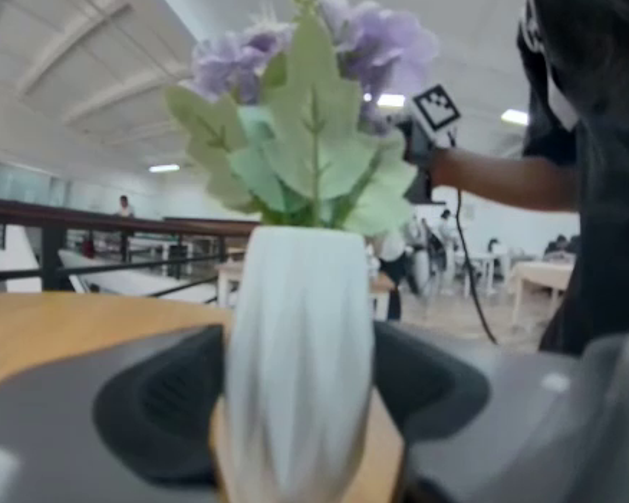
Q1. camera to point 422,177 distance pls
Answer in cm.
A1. The camera is 25.7 cm from point 422,177.

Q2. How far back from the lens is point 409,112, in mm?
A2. Its depth is about 218 mm.

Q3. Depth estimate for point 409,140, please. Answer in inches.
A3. About 9.1 in.

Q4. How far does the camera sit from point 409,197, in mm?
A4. Estimated at 270 mm.

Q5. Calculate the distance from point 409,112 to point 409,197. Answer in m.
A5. Roughly 0.108 m.

